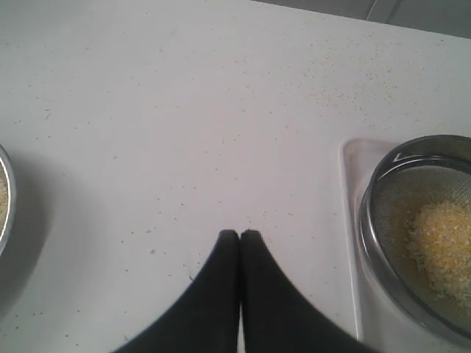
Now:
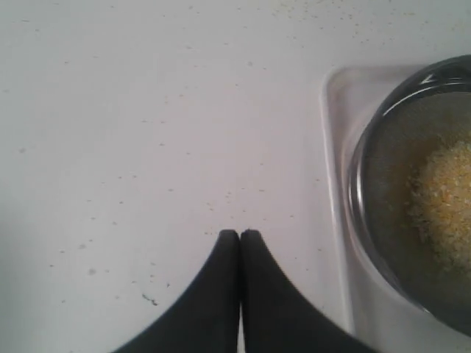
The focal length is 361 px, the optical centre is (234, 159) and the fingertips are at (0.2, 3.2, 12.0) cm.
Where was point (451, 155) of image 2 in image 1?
[439, 208]
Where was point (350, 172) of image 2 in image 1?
[361, 212]
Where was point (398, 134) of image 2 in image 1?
[397, 188]
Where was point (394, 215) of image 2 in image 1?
[396, 248]
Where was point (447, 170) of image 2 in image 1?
[436, 217]
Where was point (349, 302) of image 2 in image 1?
[360, 309]
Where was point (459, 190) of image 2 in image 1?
[446, 231]
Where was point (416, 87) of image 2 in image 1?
[408, 157]
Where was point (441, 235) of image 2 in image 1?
[434, 267]
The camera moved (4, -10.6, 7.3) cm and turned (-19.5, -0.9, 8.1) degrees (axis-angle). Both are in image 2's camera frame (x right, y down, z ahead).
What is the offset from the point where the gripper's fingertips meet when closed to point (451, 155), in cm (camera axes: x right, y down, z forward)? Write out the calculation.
Match in image 1: (439, 208)
Lens distortion: small
With the camera's turn undone = (439, 208) rotated by (19.5, 0.9, -8.1) degrees = (448, 53)
Parallax in y = 53 - 155 = -102 px
Pixels from centre = 53 - 159 = -106 px
Depth = (focal length * move down - pixels from centre * move ahead) / parallax = (361 * (-10.6) - (-106) * 7.3) / (-102) = (-3826.6 - (-773.8)) / (-102) = -3052.8 / (-102) = 29.9 cm
Right of the camera ≈ 17.7 cm
Down from the camera ≈ -0.4 cm
Offset = (right, down, depth) - fingertips = (17.7, -0.4, 29.9) - (0.2, 3.2, 12.0) = (17.5, -3.6, 17.9) cm
Between the fingers? no
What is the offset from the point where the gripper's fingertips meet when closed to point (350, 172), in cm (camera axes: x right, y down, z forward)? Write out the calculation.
Match in image 1: (361, 212)
Lens distortion: small
With the camera's turn undone = (361, 212) rotated by (19.5, 0.9, -8.1) degrees = (367, 69)
Parallax in y = 69 - 172 = -103 px
Pixels from centre = 69 - 159 = -90 px
Depth = (focal length * move down - pixels from centre * move ahead) / parallax = (361 * (-10.6) - (-90) * 7.3) / (-103) = (-3826.6 - (-657)) / (-103) = -3169.6 / (-103) = 30.8 cm
Right of the camera = (x - centre x) * depth / focal length = (350 - 234) * 30.8 / 361 = 9.9 cm
Down from the camera = (y - centre y) * depth / focal length = (172 - 159) * 30.8 / 361 = 1.1 cm
Offset = (right, down, depth) - fingertips = (9.9, 1.1, 30.8) - (0.2, 3.2, 12.0) = (9.7, -2.1, 18.8) cm
Between the fingers? no
